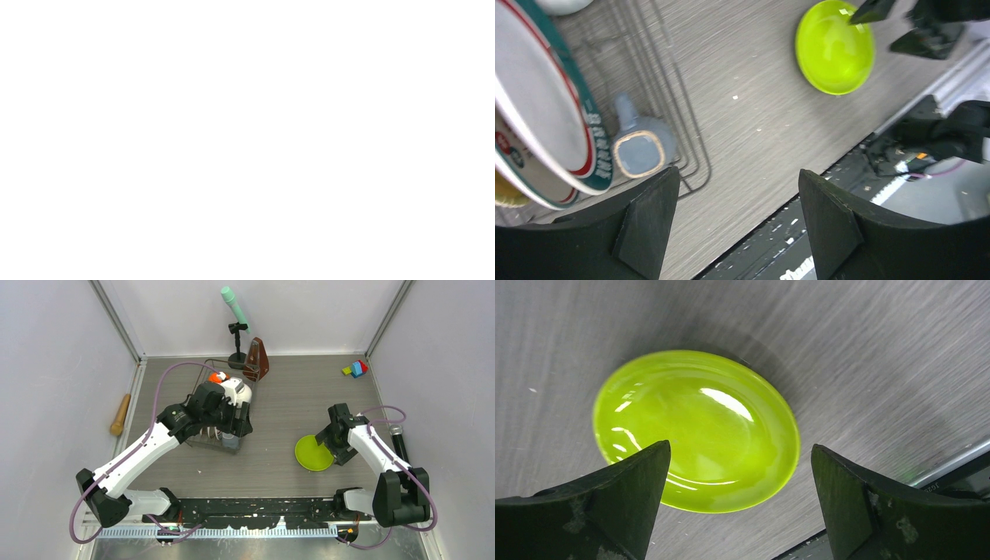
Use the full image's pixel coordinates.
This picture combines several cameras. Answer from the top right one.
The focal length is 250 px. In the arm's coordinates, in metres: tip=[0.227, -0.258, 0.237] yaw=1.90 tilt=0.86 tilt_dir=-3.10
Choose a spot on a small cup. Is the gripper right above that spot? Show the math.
Small cup: at (641, 153)
Where the gripper would land: (690, 145)
Gap right in the picture ≈ -0.060 m
Gap up in the picture ≈ 0.003 m
Picture right, in the arm's axes = (cos(yaw), sin(yaw)) = (cos(1.90), sin(1.90)) = (-0.323, 0.946)
Picture up, in the arm's axes = (-sin(yaw), cos(yaw)) = (-0.946, -0.323)
Move = gap right × picture right + gap up × picture up = -0.060 × (-0.323, 0.946) + 0.003 × (-0.946, -0.323) = (0.017, -0.058) m
Target = tip + move = (0.227, -0.258) + (0.017, -0.058) = (0.244, -0.316) m
Distance to move = √(0.017² + (-0.058)²) = 0.060 m
Lined up (within 0.02 m)? 0.060 ≥ 0.02, so no
